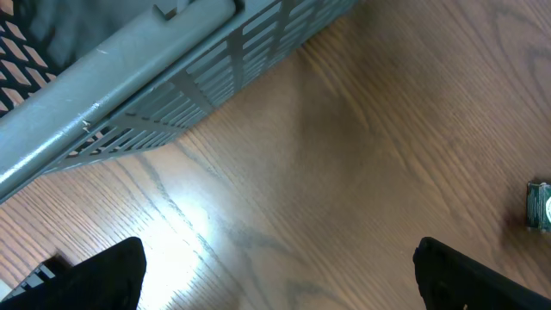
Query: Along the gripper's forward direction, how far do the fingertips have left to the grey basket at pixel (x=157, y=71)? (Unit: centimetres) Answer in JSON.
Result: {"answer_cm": 5}
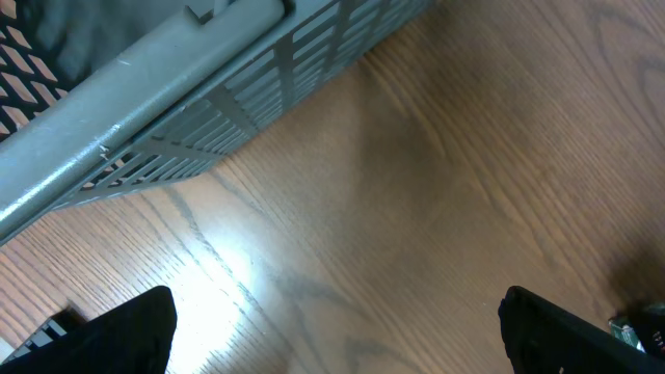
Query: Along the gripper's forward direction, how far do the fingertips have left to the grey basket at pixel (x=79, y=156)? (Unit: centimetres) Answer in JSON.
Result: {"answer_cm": 3}
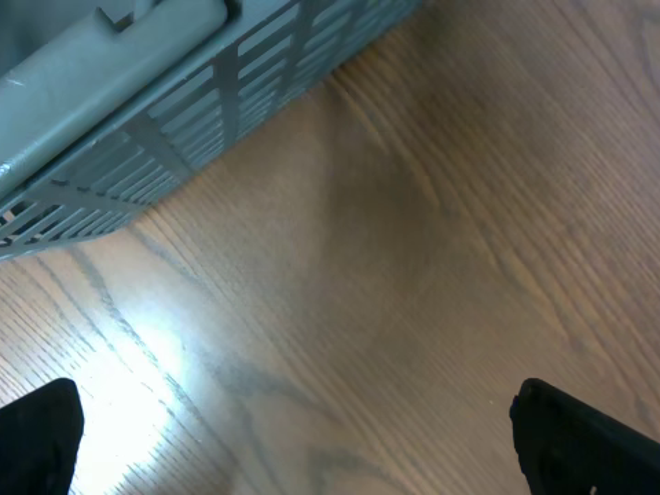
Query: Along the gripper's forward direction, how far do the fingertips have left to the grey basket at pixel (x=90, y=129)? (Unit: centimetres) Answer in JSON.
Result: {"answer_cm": 2}
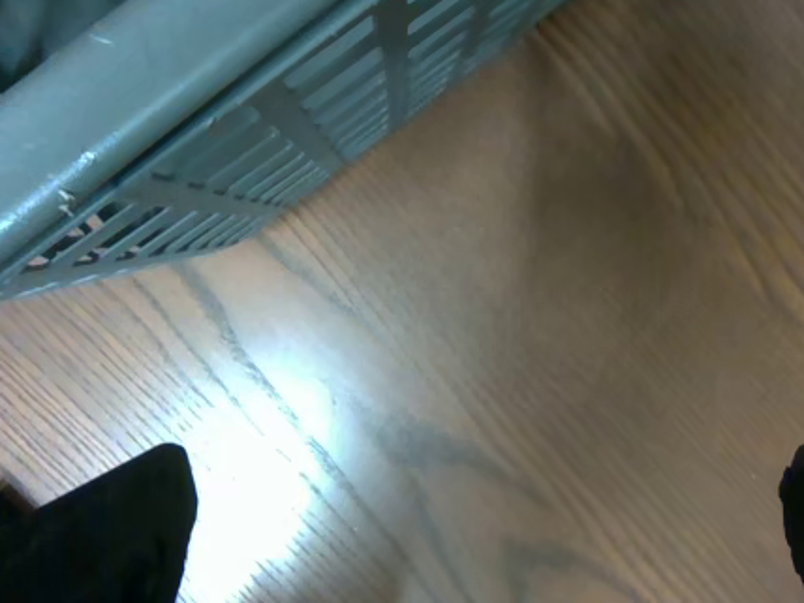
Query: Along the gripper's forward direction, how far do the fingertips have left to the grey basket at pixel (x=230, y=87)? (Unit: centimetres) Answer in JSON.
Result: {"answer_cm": 6}
